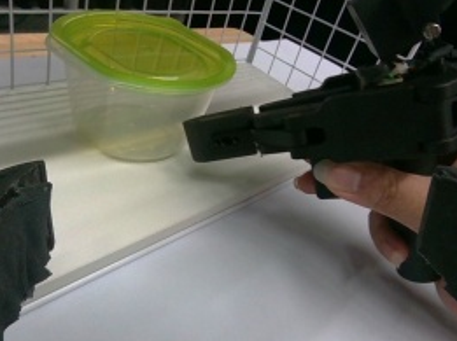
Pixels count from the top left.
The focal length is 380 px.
Would you say the container near 128,118 is wider than 6.3 centimeters?
Answer: yep
Down or up in the picture: which way must the container near 128,118 go to end up at the green lid?
Answer: up
